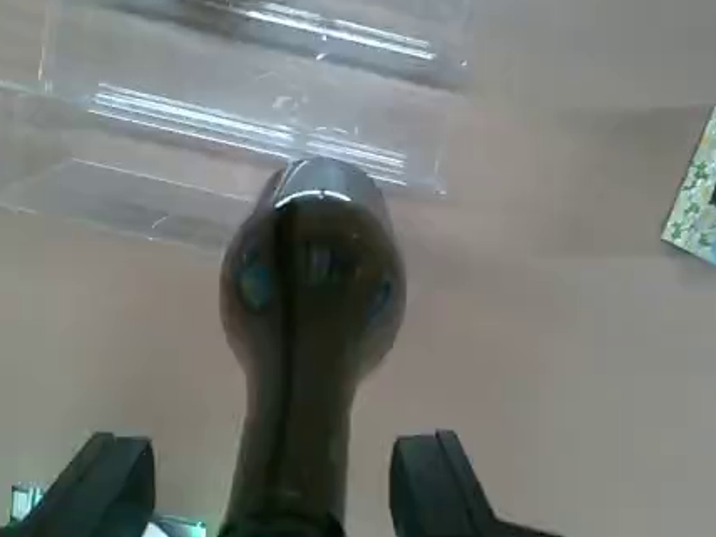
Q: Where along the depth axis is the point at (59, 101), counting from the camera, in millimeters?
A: 522 millimeters
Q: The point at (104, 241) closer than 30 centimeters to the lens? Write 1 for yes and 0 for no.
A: 0
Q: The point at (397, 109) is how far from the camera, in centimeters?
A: 53.5 centimeters
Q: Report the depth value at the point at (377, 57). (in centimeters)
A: 52.2 centimeters
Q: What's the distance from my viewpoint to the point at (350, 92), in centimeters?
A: 53.0 centimeters
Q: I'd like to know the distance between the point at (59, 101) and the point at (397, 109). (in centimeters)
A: 28.3 centimeters
